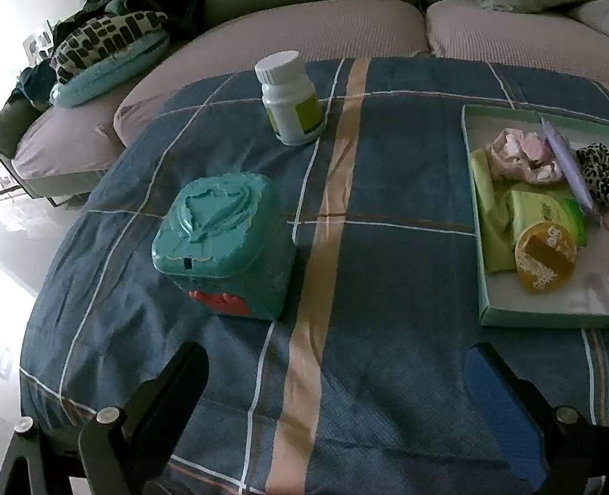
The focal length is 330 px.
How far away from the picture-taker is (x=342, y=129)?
353 millimetres

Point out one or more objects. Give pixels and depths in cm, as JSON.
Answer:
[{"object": "green label", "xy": [304, 114], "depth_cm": 33.3}, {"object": "teal lidded plastic box", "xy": [222, 241], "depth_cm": 18.8}]

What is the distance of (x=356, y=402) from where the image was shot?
7.26 inches

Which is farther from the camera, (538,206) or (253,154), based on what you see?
(253,154)

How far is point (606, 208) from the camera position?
19.7 cm

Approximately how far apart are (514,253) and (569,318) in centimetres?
6.0

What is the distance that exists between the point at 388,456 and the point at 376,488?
0.068 ft

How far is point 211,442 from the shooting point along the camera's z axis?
7.44 inches

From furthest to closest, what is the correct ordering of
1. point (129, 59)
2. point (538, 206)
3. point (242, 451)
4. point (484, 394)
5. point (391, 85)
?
point (129, 59) > point (391, 85) > point (538, 206) > point (242, 451) > point (484, 394)

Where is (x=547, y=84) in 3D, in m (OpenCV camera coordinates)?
(0.341, -0.239, 0.341)

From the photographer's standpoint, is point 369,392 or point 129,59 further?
point 129,59

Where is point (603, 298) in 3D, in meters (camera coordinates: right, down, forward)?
(0.223, 0.037, 0.173)

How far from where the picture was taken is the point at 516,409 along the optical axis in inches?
2.65

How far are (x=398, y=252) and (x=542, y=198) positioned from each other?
0.13 metres

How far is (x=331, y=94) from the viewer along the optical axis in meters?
0.41

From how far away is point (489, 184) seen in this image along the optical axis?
0.22 meters

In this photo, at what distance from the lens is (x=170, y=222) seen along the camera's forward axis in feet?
0.69

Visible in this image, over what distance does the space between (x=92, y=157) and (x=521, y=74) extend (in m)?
1.06
